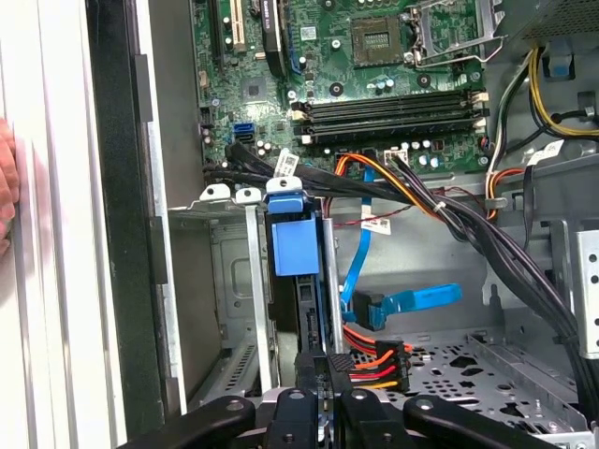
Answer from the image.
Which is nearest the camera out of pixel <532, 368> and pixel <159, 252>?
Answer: Of pixel <532, 368> and pixel <159, 252>, the lower depth value goes to pixel <159, 252>.
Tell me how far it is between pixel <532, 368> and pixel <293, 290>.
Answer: The vector from pixel <532, 368> to pixel <293, 290> has a length of 0.200 meters.
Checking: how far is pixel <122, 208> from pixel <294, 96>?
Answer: The distance from pixel <122, 208> to pixel <294, 96> is 0.199 meters.
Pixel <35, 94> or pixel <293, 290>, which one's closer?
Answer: Between pixel <293, 290> and pixel <35, 94>, the lens is nearest to pixel <293, 290>.
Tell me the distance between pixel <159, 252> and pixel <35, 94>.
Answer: Straight-line distance, pixel <159, 252> to pixel <35, 94>: 0.296 meters.
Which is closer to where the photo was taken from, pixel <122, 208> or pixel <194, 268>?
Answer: When pixel <122, 208> and pixel <194, 268> are compared by distance to the camera, the closer is pixel <122, 208>.
